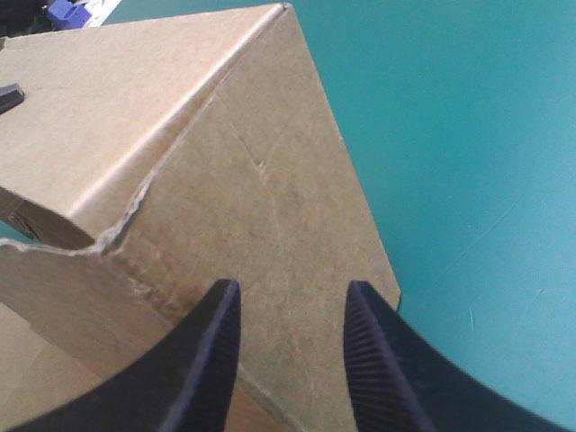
Who's farther from the camera here, the point at x=211, y=72 or the point at x=391, y=94? Use a full sentence.
=> In terms of distance to the camera, between the point at x=211, y=72 and the point at x=391, y=94 the larger belongs to the point at x=391, y=94.
Who's farther from the camera here, the point at x=297, y=200 or the point at x=192, y=105? Use a full sentence.
=> In terms of distance to the camera, between the point at x=297, y=200 and the point at x=192, y=105 the larger belongs to the point at x=297, y=200.
Who's farther from the camera here, the point at x=567, y=40 or the point at x=532, y=213? Use a full sentence.
=> In terms of distance to the camera, between the point at x=567, y=40 and the point at x=532, y=213 the larger belongs to the point at x=567, y=40.
Between the point at x=567, y=40 and the point at x=211, y=72, how far is it? Roughly is fine. Use a full sentence.
=> The point at x=211, y=72 and the point at x=567, y=40 are 0.27 metres apart.
